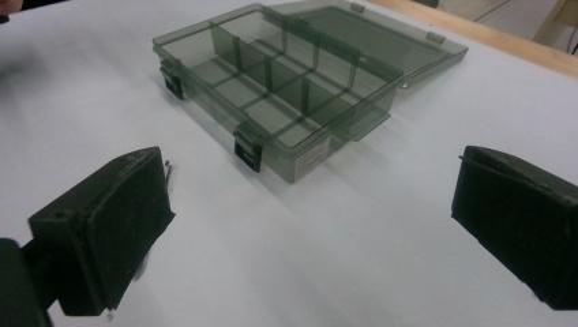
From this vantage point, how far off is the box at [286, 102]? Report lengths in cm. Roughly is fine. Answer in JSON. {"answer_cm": 28}
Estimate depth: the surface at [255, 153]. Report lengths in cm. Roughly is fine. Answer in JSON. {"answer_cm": 21}
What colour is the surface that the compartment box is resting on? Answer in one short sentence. The surface is white.
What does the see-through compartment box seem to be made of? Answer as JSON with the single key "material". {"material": "plastic"}
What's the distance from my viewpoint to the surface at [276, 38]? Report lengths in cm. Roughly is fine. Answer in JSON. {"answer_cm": 34}
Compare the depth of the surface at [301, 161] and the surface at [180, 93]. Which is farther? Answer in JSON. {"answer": "surface at [180, 93]"}
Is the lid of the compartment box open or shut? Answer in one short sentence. The lid is open.
